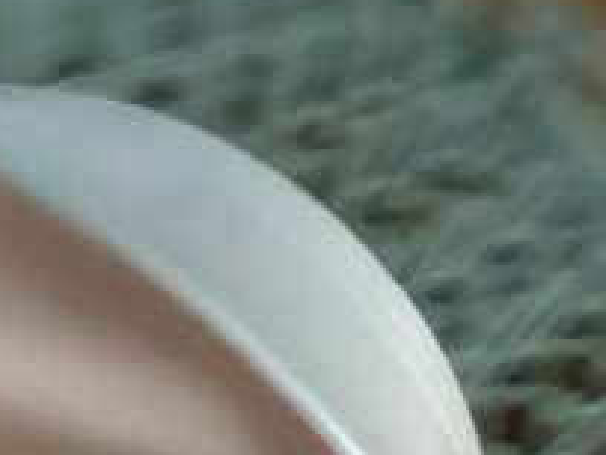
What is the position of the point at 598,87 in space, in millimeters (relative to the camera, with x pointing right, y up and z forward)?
(164, 78, 521)

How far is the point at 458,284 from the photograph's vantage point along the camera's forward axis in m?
0.49

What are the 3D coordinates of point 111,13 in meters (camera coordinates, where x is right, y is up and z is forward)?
(-0.088, 0.101, 0.491)

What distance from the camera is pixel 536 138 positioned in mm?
548

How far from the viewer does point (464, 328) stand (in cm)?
47.2

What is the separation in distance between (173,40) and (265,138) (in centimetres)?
6.8

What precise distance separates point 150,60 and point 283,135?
74mm

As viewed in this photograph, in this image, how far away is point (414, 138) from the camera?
1.767 feet

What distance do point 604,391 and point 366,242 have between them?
142 millimetres

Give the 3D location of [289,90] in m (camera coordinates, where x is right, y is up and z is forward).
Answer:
(-0.004, 0.072, 0.530)

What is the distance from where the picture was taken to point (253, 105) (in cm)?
51.7

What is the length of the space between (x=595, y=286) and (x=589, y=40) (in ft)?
0.45

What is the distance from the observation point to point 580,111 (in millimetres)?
532

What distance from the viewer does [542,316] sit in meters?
0.49

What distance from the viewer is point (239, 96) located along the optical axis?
516 millimetres

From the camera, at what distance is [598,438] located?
44.8cm
